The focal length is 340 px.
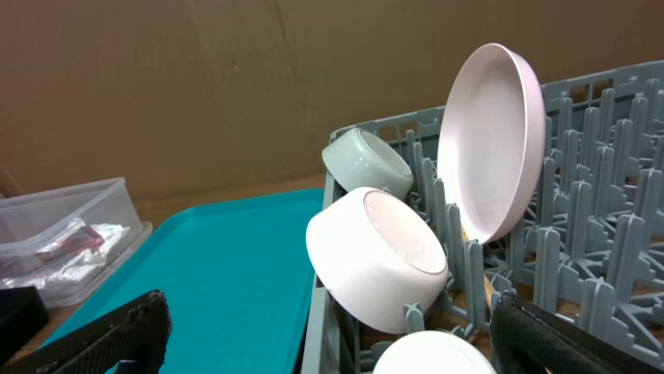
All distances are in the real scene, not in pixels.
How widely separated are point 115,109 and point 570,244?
760mm

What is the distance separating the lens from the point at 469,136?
364 mm

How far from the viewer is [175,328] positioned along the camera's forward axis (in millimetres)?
363

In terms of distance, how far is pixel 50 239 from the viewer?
0.424 metres

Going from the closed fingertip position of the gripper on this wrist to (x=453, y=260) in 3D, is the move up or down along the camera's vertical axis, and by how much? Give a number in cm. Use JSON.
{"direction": "down", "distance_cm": 3.7}

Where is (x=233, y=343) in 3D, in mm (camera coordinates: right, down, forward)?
(-92, 154, 326)

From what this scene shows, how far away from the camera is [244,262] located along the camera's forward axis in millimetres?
445

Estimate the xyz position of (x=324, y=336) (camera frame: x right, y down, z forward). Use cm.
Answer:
(-0.3, 8.7, 19.4)

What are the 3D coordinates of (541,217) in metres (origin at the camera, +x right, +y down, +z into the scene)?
(0.221, 0.034, 0.349)

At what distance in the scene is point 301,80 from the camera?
57.9cm

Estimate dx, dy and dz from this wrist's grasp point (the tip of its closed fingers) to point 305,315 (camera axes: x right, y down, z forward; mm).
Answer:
(-23, 92, 232)

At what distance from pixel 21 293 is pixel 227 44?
17.99 inches

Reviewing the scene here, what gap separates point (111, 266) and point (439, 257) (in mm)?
488

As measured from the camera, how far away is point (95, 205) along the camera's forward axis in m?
0.489

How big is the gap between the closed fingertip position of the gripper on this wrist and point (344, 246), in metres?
0.138

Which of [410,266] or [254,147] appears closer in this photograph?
[410,266]

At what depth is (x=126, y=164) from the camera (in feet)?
2.356

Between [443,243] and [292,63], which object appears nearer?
[443,243]

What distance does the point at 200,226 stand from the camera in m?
0.566

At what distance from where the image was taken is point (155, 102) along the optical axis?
638 mm

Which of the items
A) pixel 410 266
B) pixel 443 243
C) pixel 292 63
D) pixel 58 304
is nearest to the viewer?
pixel 410 266

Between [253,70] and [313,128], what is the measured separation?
0.473 feet

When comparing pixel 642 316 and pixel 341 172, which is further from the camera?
pixel 341 172

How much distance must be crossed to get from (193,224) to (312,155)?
0.807 ft

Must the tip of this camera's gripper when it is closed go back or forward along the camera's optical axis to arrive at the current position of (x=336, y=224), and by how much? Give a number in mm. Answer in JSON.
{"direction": "forward", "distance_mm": 152}

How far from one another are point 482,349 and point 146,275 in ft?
1.416

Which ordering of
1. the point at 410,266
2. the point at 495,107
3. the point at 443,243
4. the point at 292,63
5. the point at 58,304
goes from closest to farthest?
the point at 410,266 < the point at 495,107 < the point at 443,243 < the point at 58,304 < the point at 292,63
